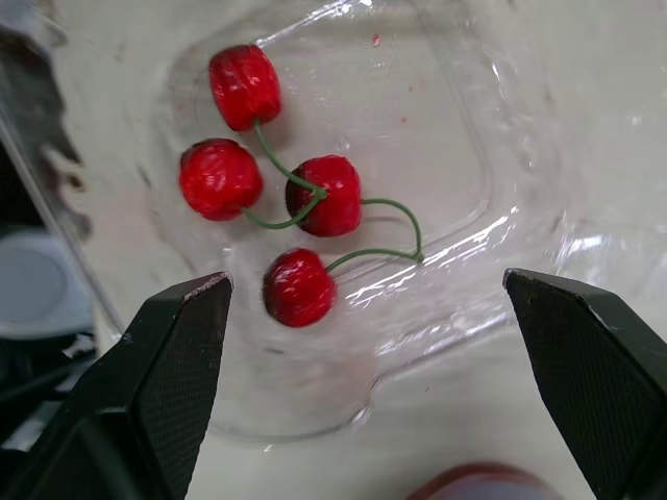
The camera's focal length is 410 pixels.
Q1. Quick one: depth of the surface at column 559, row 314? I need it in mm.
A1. About 80 mm.

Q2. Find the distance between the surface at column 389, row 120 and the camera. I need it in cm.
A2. About 16.6 cm.

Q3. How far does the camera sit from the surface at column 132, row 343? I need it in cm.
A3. About 6.5 cm.

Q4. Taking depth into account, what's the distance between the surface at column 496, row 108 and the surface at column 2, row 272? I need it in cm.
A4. About 35.6 cm.

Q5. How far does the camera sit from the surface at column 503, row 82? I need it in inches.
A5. About 6.4 in.

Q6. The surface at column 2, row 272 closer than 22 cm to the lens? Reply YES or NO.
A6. NO.

